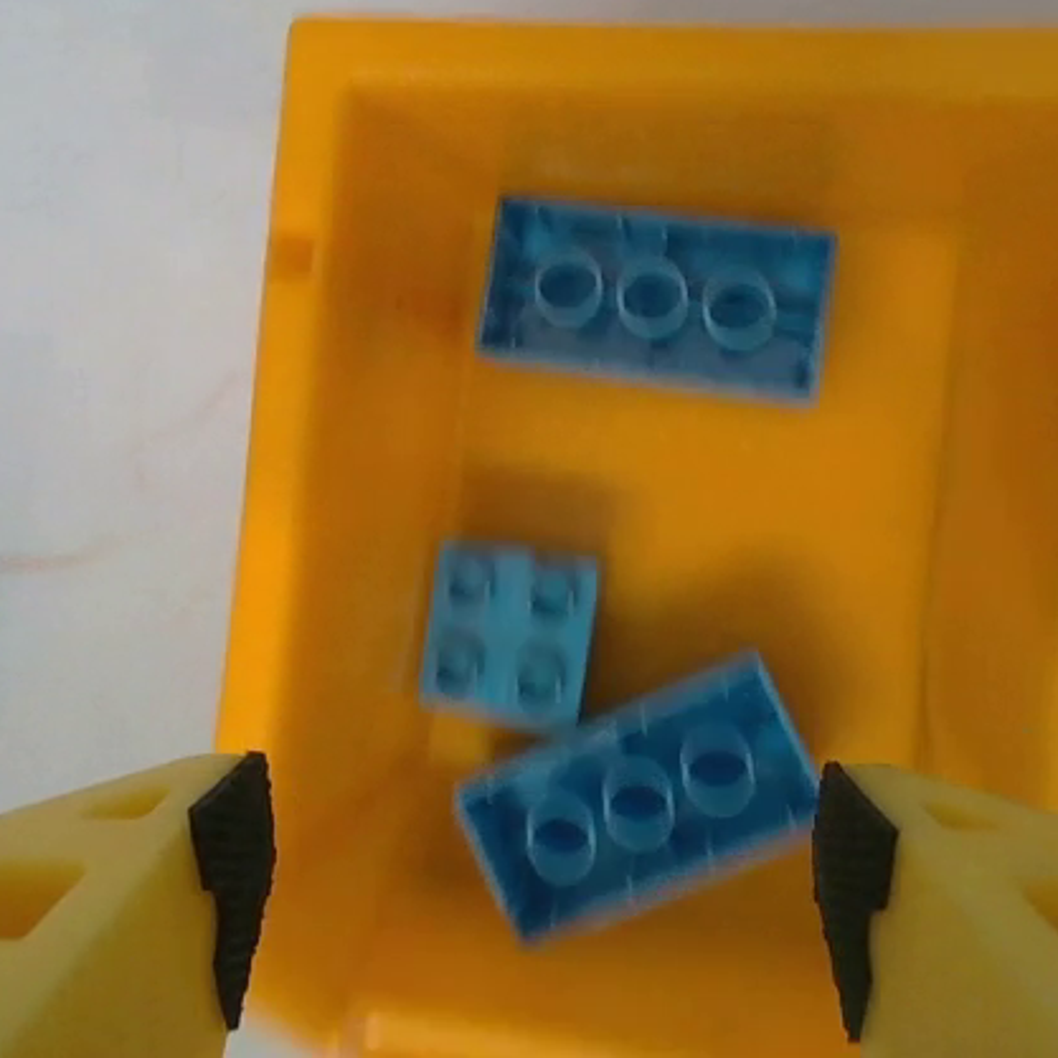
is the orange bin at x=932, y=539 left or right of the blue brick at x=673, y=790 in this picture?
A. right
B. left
A.
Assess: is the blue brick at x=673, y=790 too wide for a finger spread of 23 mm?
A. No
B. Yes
B.
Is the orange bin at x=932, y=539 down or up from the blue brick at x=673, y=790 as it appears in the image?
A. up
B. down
A.
